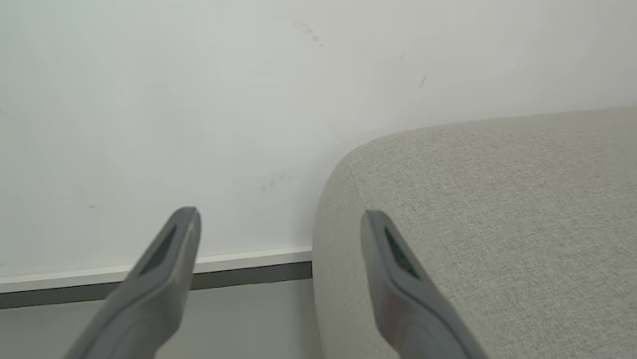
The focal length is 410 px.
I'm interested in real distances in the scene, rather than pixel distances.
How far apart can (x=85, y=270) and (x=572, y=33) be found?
33.14 inches

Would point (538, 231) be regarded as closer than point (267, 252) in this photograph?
Yes

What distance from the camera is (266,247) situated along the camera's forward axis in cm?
69.9

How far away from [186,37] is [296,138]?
20.4cm

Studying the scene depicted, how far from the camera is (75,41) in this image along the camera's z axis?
0.49 m

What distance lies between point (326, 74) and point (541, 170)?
310 mm

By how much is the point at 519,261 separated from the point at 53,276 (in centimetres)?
71.9

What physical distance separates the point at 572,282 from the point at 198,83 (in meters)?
0.47

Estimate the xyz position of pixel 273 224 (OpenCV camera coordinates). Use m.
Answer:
(-0.079, 0.075, 0.677)

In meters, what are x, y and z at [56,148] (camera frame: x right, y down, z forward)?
(-0.381, -0.045, 0.556)

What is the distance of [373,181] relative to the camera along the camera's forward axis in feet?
1.31

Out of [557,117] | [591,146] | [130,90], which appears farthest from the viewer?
[130,90]

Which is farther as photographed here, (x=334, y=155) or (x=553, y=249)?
(x=334, y=155)

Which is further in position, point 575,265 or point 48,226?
point 48,226

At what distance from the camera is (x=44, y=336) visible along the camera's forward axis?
636 mm

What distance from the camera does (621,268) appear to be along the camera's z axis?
24.9 centimetres

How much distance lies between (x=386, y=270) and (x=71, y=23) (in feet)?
1.82

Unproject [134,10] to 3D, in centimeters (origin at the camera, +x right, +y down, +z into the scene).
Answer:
(-22.9, -20.9, 48.8)

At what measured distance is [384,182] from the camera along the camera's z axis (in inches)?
15.27

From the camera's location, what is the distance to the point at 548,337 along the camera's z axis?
22.3 centimetres

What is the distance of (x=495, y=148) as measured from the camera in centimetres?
39.0

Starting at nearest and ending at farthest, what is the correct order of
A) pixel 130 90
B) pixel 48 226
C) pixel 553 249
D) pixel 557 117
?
pixel 553 249 → pixel 557 117 → pixel 130 90 → pixel 48 226

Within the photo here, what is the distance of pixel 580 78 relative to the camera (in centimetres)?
62.0
